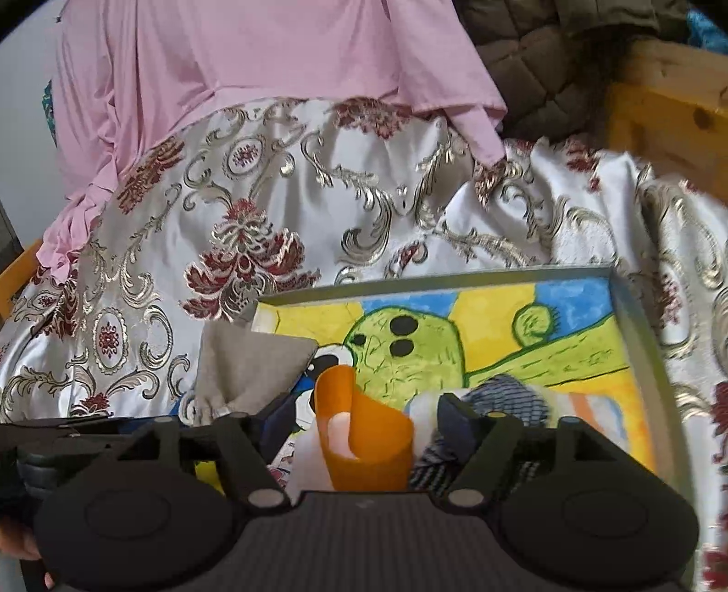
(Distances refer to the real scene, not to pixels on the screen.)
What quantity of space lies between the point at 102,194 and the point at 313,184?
2.102ft

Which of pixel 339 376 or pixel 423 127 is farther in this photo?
pixel 423 127

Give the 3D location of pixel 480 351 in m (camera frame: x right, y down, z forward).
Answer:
(0.089, 0.042, 0.247)

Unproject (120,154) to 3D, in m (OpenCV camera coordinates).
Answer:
(-0.623, -0.375, 0.654)

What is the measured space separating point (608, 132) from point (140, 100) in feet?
3.32

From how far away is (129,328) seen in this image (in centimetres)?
34.8

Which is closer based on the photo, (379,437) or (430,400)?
(379,437)

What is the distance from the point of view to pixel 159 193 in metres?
0.41

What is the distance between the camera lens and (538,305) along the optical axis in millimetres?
252

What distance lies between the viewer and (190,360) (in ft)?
1.15

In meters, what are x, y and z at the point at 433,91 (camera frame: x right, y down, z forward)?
(0.099, -0.300, 0.424)

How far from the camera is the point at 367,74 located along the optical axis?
0.64 meters

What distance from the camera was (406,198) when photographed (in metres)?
0.37

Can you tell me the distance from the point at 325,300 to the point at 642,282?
0.967ft

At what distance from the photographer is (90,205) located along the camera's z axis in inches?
22.99

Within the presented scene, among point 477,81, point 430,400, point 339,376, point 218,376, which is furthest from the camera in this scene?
point 477,81

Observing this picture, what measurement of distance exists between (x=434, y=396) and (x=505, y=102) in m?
0.45

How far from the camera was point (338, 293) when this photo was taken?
0.33 m

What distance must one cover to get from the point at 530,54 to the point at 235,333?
520 mm

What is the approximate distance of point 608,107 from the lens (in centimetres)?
32.9

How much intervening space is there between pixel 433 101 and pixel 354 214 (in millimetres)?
234

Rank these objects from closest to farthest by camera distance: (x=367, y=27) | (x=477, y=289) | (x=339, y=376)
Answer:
(x=339, y=376)
(x=477, y=289)
(x=367, y=27)

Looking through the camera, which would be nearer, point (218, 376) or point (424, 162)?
point (218, 376)
